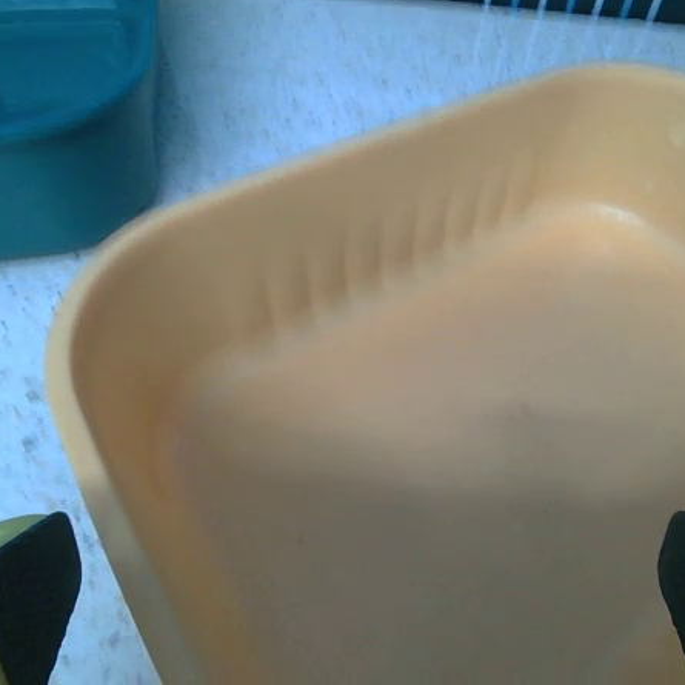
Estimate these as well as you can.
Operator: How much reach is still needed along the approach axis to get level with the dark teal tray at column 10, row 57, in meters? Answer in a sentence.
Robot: The approach depth from the fingertips to the dark teal tray is about 0.284 m.
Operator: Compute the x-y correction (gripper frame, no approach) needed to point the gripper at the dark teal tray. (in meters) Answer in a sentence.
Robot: In the wrist camera view, aligning the jaws with the dark teal tray takes a move of 0.192 m to the left and 0.058 m up.
